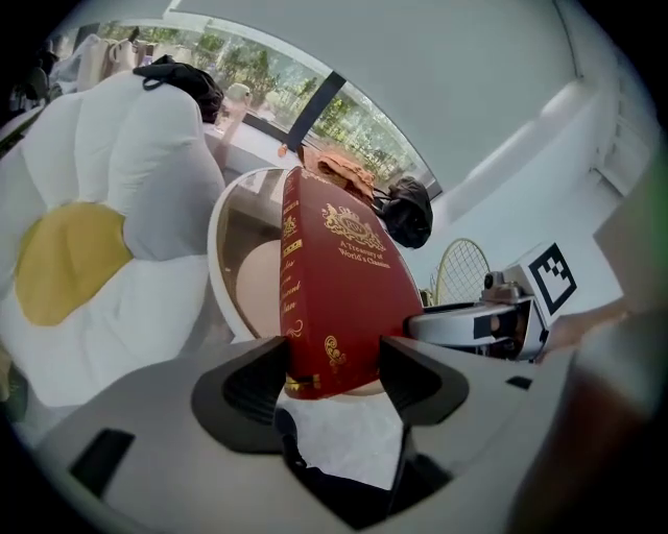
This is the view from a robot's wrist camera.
lens-to-spot at 438,246 distance (inches) = 35.5
lens-to-spot at 200,287 distance (inches) = 9.6
farther from viewpoint the spot at 315,166 vs the spot at 211,210 = spot at 315,166
